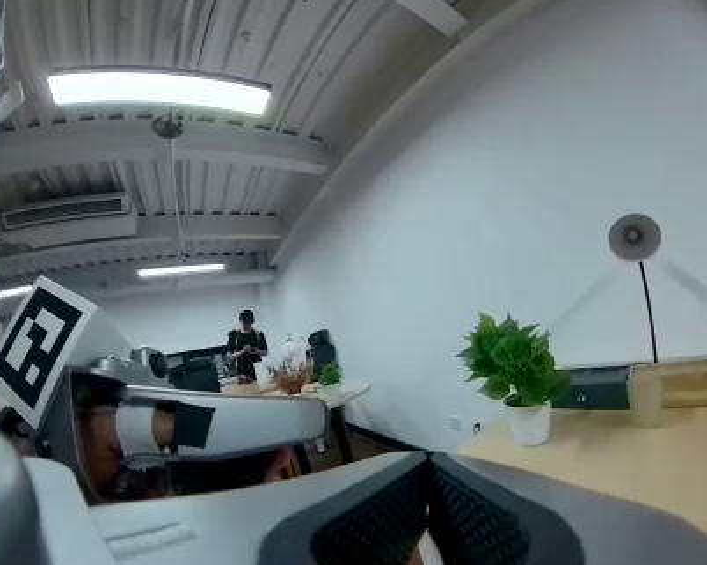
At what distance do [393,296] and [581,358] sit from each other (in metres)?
1.321

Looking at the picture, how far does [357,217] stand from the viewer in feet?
7.671

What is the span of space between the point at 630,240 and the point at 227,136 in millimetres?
2714

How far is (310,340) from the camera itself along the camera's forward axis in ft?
10.560

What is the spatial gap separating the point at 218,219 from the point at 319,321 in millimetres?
2060

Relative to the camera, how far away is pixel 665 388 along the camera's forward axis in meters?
0.276

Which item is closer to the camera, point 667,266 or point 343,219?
point 667,266

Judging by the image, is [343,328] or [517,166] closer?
[517,166]

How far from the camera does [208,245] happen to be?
4.718m

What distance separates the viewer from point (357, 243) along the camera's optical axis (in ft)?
7.724

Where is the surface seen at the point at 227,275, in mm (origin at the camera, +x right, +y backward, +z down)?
(-2216, -4776, -159)

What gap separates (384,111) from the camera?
1835 mm

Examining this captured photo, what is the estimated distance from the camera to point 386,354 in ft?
6.707

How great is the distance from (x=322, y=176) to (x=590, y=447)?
2918 millimetres

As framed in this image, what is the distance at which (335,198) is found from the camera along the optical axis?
106.24 inches

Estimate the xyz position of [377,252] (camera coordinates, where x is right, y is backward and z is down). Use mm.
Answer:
(180, -2100, -235)

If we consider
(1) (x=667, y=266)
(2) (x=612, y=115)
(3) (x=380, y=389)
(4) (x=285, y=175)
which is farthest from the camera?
(4) (x=285, y=175)

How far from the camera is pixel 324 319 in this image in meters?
3.032

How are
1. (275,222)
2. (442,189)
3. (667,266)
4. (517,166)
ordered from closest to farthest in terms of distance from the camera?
(667,266), (517,166), (442,189), (275,222)

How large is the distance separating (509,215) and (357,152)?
1537 mm

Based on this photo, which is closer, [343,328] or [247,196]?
[343,328]

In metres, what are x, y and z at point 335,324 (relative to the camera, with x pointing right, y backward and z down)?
(-0.199, -2.800, 0.433)

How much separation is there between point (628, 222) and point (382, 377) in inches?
78.12
